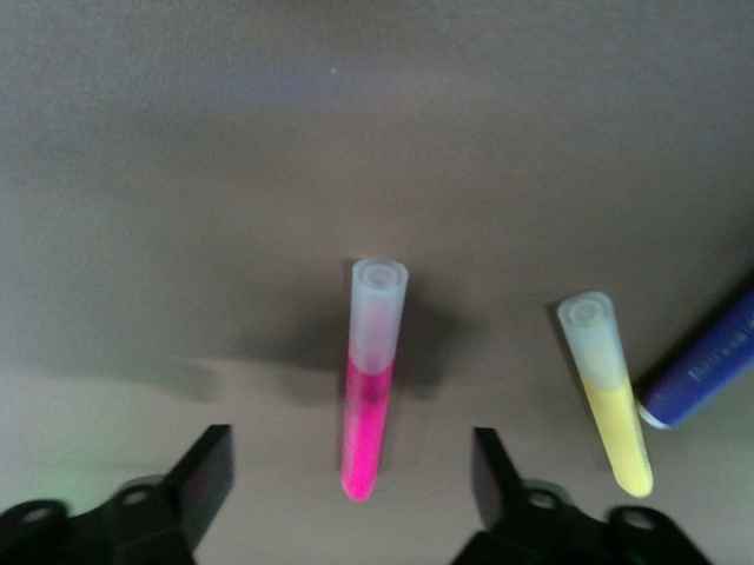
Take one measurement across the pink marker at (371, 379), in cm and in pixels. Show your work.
Actual size: about 1.6 cm
Opposite edges: (346, 378), (392, 381)
Apparent size = sqrt((392 - 346)^2 + (381 - 378)^2) = 46 px
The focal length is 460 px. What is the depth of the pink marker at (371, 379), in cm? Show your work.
Depth = focal length * actual size / apparent size = 460 * 1.6 / 46 = 16.0 cm
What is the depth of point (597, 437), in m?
0.199
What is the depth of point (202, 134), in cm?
10.6
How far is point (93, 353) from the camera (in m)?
0.159
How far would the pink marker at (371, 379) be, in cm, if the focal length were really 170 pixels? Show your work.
Depth = focal length * actual size / apparent size = 170 * 1.6 / 46 = 5.9 cm
